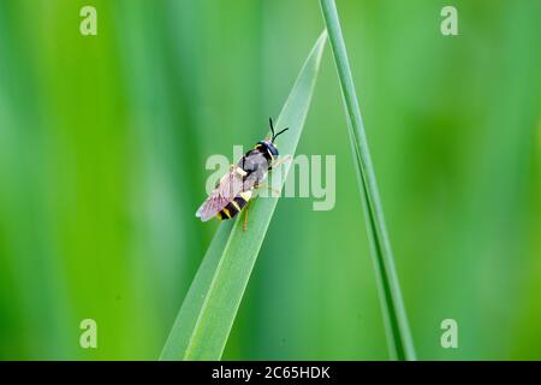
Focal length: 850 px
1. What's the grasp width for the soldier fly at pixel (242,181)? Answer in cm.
About 0.4 centimeters
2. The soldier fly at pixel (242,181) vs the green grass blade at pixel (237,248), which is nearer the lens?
The green grass blade
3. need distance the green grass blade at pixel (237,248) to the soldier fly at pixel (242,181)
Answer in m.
About 0.022 meters
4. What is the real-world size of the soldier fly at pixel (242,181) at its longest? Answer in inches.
About 0.6 inches
